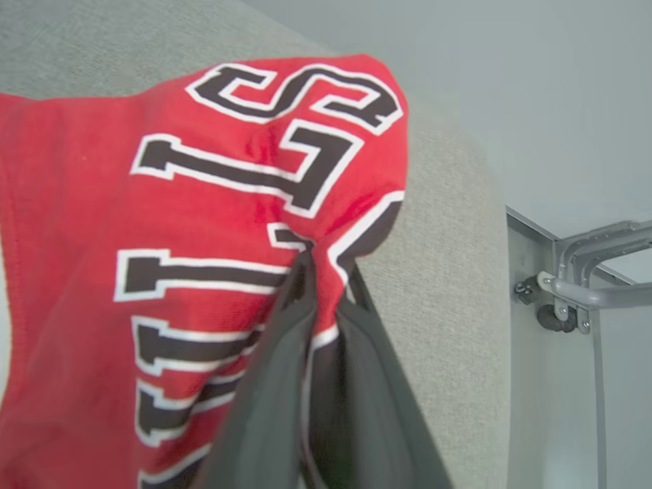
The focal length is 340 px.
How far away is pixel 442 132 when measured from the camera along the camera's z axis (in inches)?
11.73

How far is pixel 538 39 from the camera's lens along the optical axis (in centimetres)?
44.9

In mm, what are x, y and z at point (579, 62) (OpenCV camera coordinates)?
(367, -263, 461)

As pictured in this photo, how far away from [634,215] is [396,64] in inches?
24.06

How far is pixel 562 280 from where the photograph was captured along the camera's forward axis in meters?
0.786

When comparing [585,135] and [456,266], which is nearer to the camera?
[456,266]

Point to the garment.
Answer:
[65,272]

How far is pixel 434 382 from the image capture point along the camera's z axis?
0.713ft

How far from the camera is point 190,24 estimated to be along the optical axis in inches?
8.38

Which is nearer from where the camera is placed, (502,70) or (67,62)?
(67,62)

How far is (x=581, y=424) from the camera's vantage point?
0.767 m

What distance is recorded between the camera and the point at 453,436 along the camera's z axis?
215 millimetres

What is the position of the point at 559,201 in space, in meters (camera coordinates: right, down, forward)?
(0.514, -0.096, 0.718)

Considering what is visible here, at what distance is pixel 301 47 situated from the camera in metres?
0.255

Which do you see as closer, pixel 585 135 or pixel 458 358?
pixel 458 358

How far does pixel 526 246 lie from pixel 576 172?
271 millimetres

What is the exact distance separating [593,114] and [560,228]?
1.166 feet

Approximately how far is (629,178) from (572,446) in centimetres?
59.4
